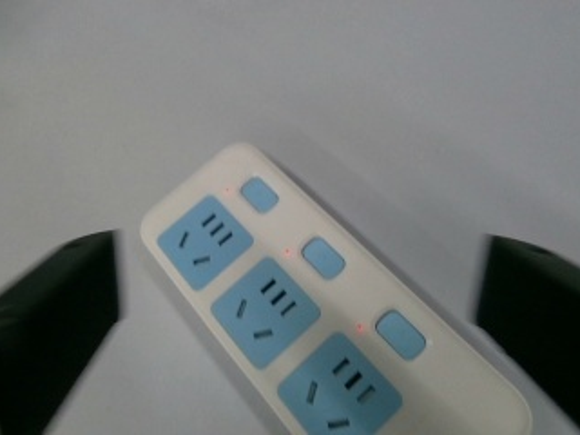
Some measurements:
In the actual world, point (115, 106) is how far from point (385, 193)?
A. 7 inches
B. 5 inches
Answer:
A
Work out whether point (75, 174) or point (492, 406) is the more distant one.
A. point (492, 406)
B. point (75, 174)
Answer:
B
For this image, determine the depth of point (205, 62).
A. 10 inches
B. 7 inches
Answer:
A
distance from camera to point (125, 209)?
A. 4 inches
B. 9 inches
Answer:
B
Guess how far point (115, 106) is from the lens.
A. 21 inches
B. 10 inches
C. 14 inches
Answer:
B
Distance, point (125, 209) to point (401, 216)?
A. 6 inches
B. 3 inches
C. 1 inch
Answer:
A
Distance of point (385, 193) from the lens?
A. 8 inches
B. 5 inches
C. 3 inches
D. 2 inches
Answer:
A
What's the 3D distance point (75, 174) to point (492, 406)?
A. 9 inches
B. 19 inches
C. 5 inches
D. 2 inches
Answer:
A
